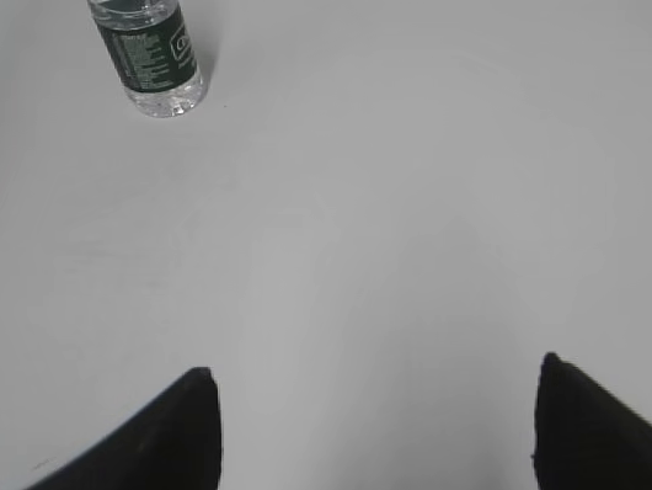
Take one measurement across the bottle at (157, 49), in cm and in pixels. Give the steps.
True size ≈ 5.9 cm
Edges: (113, 65), (190, 38)
Size in pixels = sqrt((190 - 113)^2 + (65 - 38)^2) = 82 px
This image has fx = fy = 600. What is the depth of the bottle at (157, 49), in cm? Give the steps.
Depth = focal length * true size / size in pixels = 600 * 5.9 / 82 = 43.2 cm
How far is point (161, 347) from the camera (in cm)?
36.9
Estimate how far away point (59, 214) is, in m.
0.43
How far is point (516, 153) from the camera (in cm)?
47.1
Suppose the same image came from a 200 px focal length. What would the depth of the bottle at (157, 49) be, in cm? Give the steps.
Depth = focal length * true size / size in pixels = 200 * 5.9 / 82 = 14.4 cm
